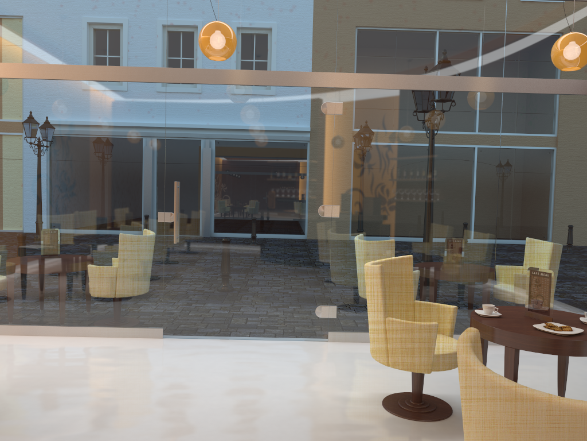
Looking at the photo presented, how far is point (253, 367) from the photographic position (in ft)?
14.0

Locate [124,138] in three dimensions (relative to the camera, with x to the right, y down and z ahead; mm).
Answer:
(-1644, -798, 4934)

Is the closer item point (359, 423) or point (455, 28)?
point (359, 423)

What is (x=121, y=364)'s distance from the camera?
426 cm

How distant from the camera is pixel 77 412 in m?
3.33

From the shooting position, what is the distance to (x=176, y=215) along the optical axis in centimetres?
492

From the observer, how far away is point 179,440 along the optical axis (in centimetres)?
298

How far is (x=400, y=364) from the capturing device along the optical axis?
3.25 m

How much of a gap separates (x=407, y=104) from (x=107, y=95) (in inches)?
115

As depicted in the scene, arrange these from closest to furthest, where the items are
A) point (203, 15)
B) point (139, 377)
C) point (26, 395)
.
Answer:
point (26, 395), point (139, 377), point (203, 15)

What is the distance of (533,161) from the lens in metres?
5.01

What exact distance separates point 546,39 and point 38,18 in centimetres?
491

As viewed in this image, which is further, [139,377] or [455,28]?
[455,28]

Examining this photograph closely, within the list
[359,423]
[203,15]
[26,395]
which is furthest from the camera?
[203,15]

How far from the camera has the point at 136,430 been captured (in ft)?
10.1

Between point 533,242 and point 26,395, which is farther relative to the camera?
point 533,242

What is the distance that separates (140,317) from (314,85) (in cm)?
285

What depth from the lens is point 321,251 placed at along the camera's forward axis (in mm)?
5022

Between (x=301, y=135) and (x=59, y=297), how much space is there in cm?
286

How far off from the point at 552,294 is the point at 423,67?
2.62 meters

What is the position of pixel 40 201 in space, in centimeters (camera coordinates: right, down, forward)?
(-246, -18, 495)

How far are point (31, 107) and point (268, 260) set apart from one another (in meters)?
2.72

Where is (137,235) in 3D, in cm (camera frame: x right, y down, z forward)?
(-153, 15, 498)
